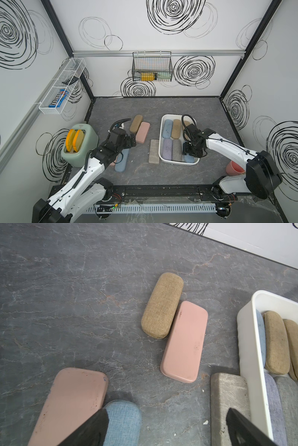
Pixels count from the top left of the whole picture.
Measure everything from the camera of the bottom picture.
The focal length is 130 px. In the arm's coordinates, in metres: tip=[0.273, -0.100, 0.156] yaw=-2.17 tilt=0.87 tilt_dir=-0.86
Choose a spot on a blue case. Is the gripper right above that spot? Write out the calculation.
Blue case: at (122, 425)
Spot straight below the gripper: (143, 400)
Gap right in the image ≈ -0.032 m
Gap up in the image ≈ -0.026 m
Image right, in the arm's axes = (cos(yaw), sin(yaw)) = (cos(-2.17), sin(-2.17)) = (-0.564, -0.826)
Image up, in the arm's axes = (-sin(yaw), cos(yaw)) = (0.826, -0.564)
Move = gap right × image right + gap up × image up = -0.032 × (-0.564, -0.826) + (-0.026) × (0.826, -0.564) = (-0.003, 0.041) m
New position = tip + move = (0.273, -0.100) + (-0.003, 0.041) = (0.270, -0.059) m
Length of the move = √((-0.003)² + 0.041²) = 0.041 m
Lined up (within 0.02 m)? 0.041 ≥ 0.02, so no
